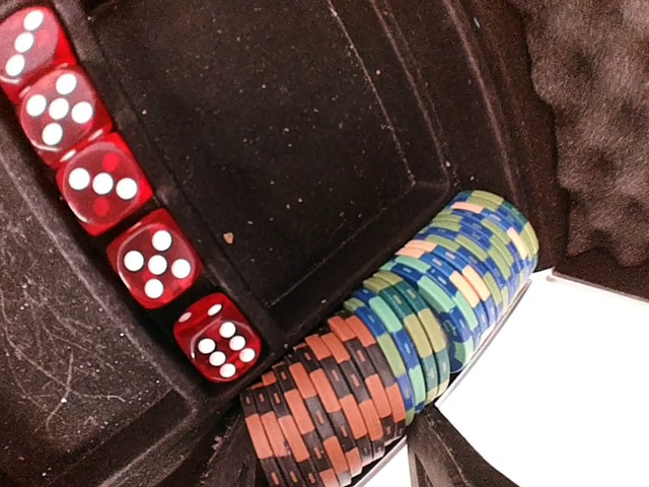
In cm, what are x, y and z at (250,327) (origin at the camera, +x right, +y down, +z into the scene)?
(-1.7, 2.0, 7.7)

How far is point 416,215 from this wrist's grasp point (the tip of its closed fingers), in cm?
6.6

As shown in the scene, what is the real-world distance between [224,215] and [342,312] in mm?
39

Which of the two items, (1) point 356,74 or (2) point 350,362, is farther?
(1) point 356,74

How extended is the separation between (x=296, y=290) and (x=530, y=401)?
14.3 centimetres

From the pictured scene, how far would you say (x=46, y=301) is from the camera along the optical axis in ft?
0.208

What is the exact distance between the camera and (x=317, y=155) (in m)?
0.096

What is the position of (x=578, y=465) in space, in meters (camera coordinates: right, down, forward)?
(0.122, 0.108, 0.112)

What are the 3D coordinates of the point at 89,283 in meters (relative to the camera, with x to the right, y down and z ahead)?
(-0.049, 0.009, 0.060)

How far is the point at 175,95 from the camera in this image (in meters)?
0.074

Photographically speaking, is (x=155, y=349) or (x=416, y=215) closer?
(x=155, y=349)

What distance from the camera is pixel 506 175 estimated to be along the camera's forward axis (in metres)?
0.095

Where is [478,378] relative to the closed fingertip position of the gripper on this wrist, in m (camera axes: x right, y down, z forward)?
(0.084, 0.025, 0.079)

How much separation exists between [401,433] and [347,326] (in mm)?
30

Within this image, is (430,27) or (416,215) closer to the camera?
(430,27)

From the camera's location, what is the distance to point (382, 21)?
0.285ft

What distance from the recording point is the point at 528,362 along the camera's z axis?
5.99 inches

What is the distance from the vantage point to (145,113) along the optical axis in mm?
71

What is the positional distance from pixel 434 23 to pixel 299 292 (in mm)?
84

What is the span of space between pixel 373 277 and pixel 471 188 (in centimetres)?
4.7

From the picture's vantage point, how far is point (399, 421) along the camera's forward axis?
72 millimetres

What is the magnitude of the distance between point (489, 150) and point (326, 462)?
94 millimetres

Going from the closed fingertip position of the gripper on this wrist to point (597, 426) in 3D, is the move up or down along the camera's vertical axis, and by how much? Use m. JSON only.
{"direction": "down", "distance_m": 0.035}

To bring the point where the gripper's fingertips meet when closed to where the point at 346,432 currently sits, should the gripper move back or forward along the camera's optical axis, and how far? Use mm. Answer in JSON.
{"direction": "back", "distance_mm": 27}

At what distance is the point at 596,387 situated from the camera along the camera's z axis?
119mm
